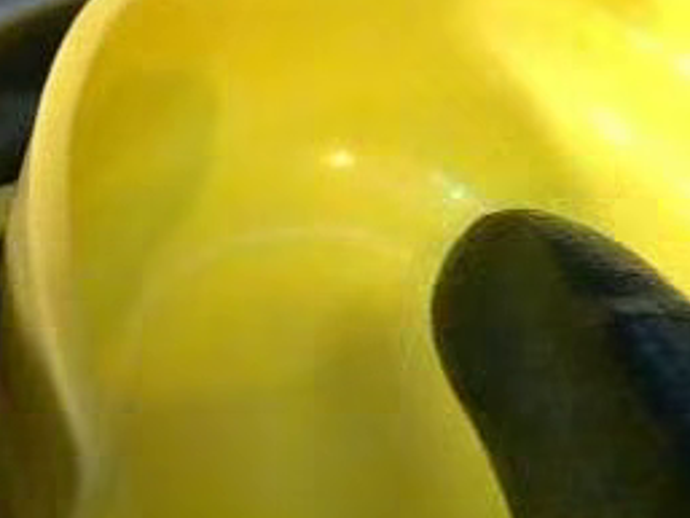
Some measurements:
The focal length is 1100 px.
<question>Point (251, 401) and point (95, 36): which one is nearer to the camera?
1: point (95, 36) 2: point (251, 401)</question>
<answer>1</answer>
<question>What's the camera depth reading for point (683, 489)?
1: 0.020 m 2: 0.031 m 3: 0.070 m 4: 0.046 m</question>
<answer>3</answer>
<question>So how far away from us is point (240, 76) in this picture?
1: 0.087 m 2: 0.034 m 3: 0.054 m 4: 0.138 m</question>
<answer>4</answer>
<question>the camera and point (444, 189) more than 0.07 m apart?
1: Yes 2: No</question>
<answer>1</answer>
<question>Give an estimate of the distance between point (371, 508) and point (251, 401).
1: 0.019 m 2: 0.009 m</question>
<answer>1</answer>
